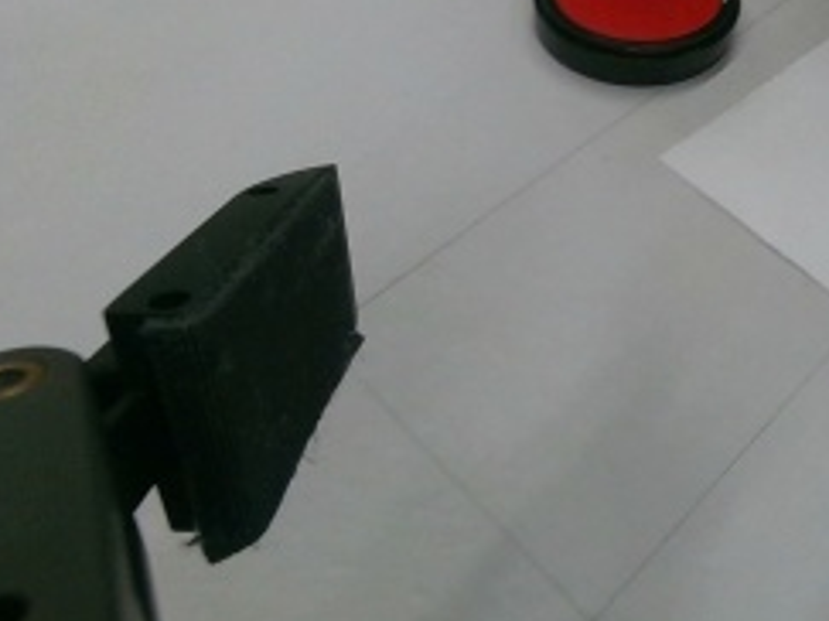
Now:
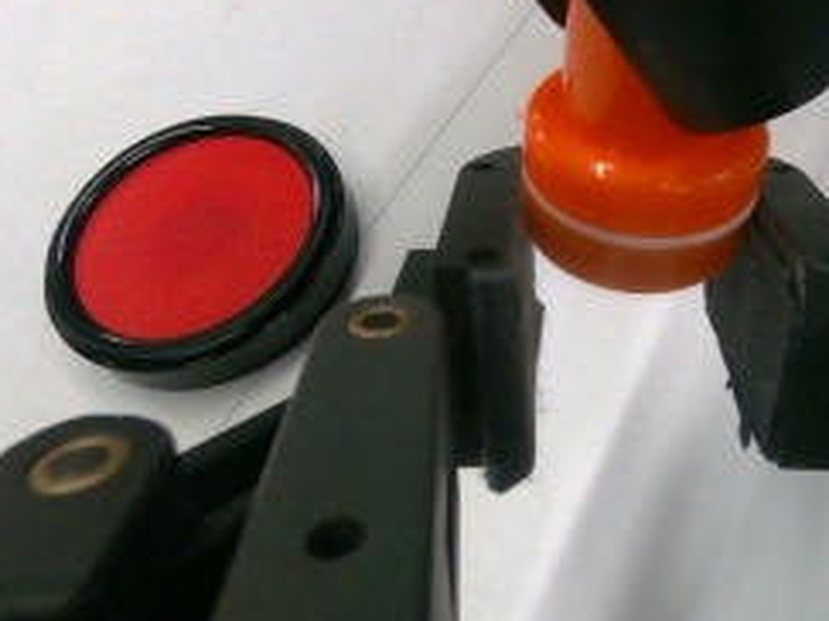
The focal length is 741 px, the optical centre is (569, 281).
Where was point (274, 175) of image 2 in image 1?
out of view
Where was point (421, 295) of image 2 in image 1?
on the gripper
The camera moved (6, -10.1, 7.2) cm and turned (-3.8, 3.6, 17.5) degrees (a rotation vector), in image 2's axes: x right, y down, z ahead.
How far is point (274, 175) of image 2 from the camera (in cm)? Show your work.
Match in image 1: out of view, so can't triangulate
Estimated depth ≈ 17.1 cm
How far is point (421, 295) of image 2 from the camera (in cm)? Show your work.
Match in image 1: it moves with the camera, so can't triangulate
Estimated depth ≈ 8.3 cm
